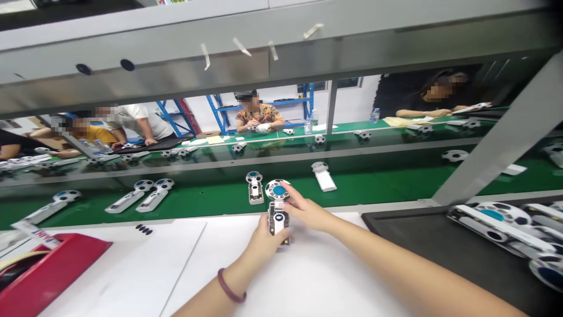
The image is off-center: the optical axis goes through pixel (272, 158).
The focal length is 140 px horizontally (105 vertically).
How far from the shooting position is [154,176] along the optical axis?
1859 mm

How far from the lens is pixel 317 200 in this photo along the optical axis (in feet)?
1.583

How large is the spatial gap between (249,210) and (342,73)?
111.3 cm

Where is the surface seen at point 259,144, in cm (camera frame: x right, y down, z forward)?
(-12.2, -18.1, 131.1)

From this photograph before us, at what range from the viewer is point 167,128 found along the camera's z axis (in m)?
1.853

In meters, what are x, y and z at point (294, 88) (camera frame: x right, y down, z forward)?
(0.462, -1.992, 2.957)

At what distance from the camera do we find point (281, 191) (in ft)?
1.009

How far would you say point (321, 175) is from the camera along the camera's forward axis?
0.497m

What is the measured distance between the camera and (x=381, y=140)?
1.560m

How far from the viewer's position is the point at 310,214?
260 mm

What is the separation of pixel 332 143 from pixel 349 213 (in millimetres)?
910

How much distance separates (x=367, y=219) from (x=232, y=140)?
120.6 cm

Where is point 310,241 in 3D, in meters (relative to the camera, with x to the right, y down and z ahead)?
(0.087, 0.248, 0.315)

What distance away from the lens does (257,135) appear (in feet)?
4.423

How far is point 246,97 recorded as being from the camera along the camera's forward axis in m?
1.212
